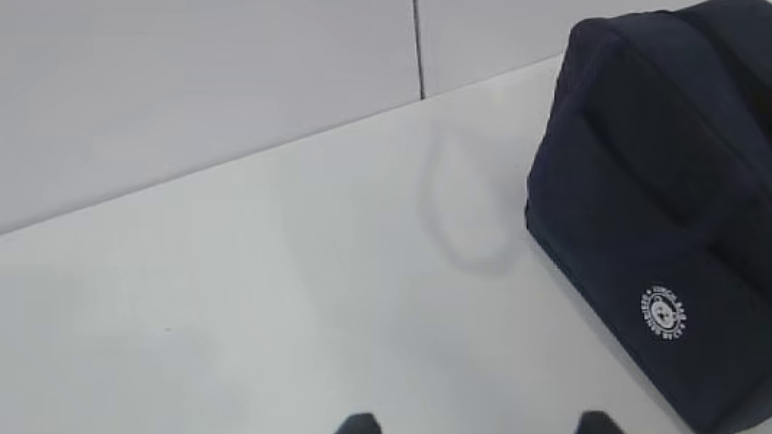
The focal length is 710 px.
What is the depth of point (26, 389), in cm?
47.4
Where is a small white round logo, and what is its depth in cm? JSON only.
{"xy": [662, 309], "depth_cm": 43.0}
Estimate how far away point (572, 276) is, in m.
0.51
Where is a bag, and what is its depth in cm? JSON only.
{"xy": [730, 179], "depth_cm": 34.6}
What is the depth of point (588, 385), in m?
0.47
